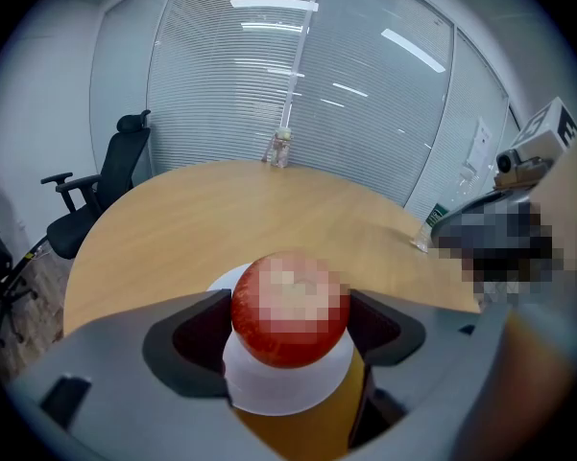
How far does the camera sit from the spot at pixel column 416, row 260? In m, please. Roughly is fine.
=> around 0.26 metres
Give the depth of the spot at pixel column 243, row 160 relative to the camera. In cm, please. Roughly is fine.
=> around 64 centimetres
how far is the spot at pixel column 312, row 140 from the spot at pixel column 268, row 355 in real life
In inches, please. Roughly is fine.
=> around 38 inches
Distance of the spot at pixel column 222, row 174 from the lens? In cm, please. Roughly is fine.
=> around 43 centimetres
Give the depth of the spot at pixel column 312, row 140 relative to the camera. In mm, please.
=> around 789 millimetres
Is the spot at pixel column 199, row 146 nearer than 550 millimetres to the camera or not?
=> no
